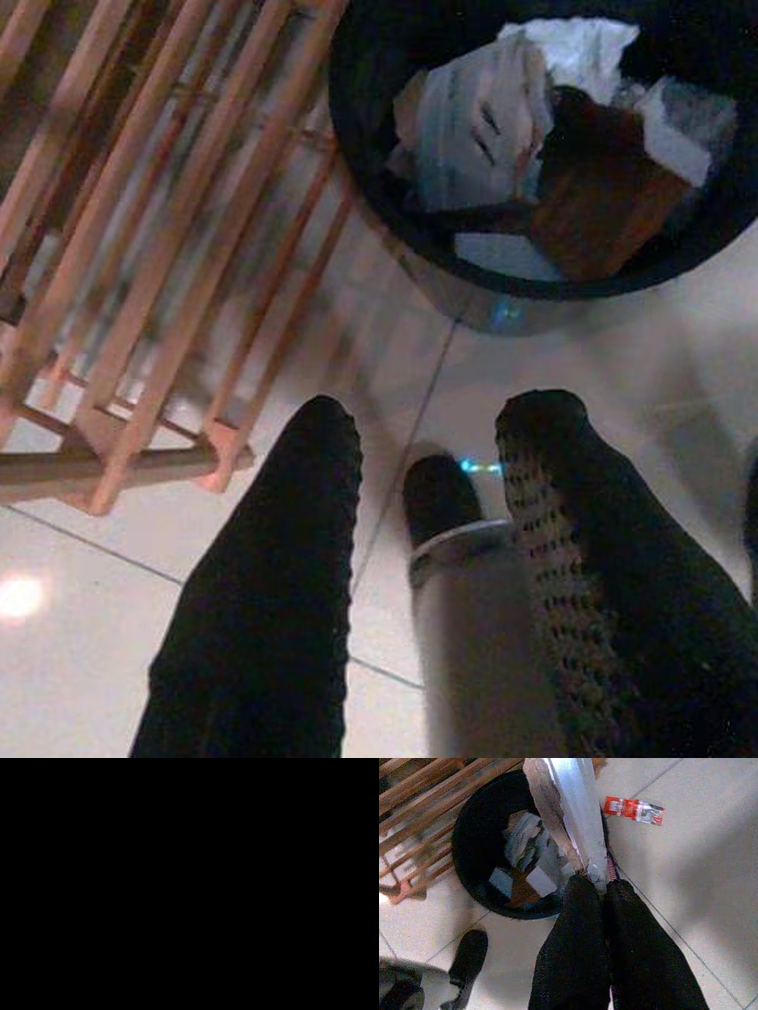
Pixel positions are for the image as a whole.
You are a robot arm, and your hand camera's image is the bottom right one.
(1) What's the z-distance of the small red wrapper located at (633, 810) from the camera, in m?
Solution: 0.76
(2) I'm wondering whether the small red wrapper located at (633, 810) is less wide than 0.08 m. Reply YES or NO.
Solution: YES.
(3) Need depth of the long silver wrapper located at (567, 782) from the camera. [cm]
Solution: 9
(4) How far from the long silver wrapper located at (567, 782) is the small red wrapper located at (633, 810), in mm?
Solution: 697
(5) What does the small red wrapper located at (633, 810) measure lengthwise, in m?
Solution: 0.17
